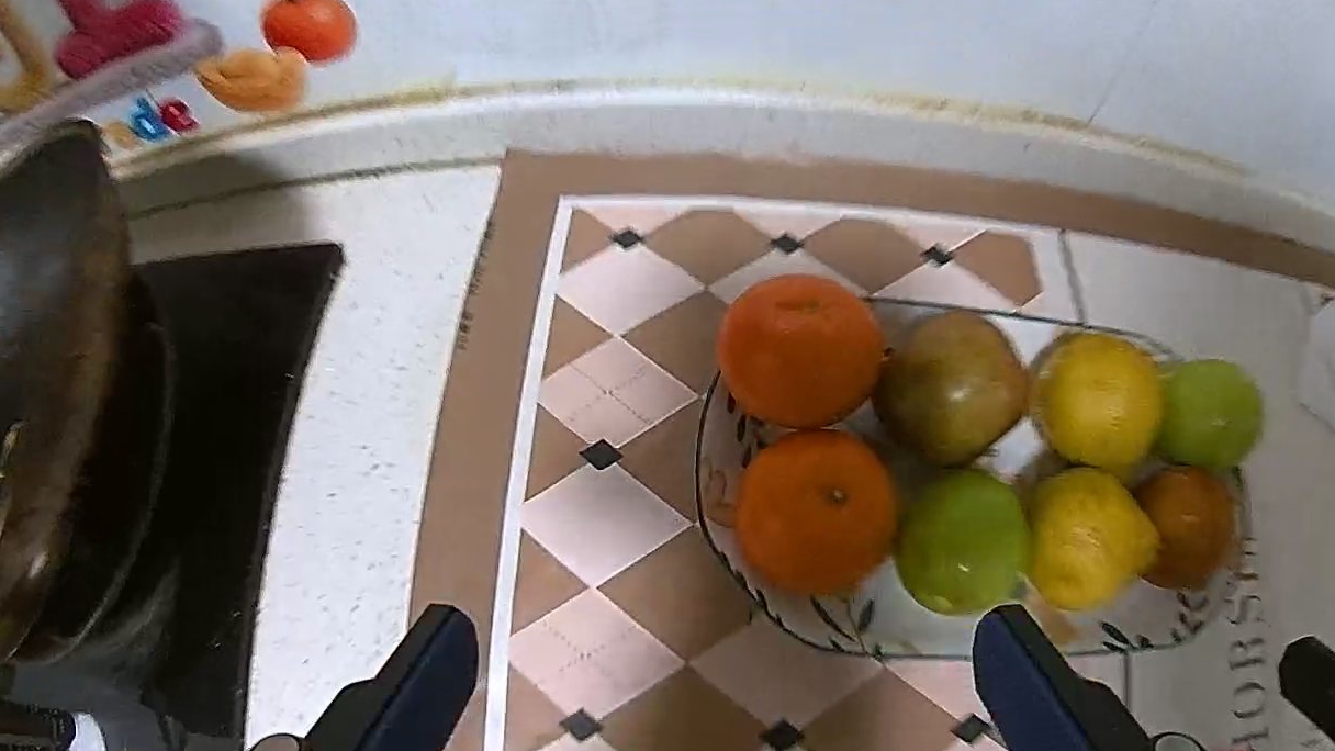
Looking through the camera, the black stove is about two hundred sixty-six millimetres away.
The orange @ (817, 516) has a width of sixty millimetres.
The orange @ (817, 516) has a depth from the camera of two hundred thirty-eight millimetres.
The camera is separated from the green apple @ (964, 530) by two hundred thirty-five millimetres.
